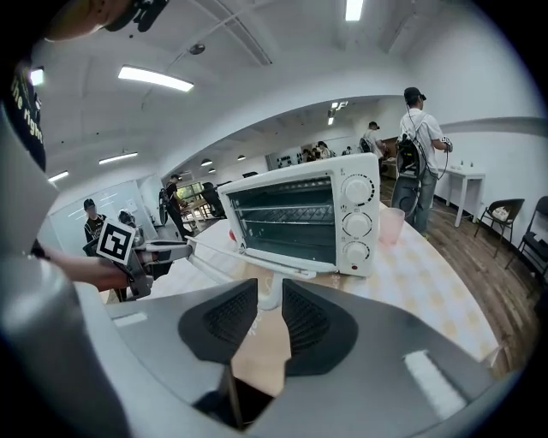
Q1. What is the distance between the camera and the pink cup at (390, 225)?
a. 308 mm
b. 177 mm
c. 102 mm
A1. a

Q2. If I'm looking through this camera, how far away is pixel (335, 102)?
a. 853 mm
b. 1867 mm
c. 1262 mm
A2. b

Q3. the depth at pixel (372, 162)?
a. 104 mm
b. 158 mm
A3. b

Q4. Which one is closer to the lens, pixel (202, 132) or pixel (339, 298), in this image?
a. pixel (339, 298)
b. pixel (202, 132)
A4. a

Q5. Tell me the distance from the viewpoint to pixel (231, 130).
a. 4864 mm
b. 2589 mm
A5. b

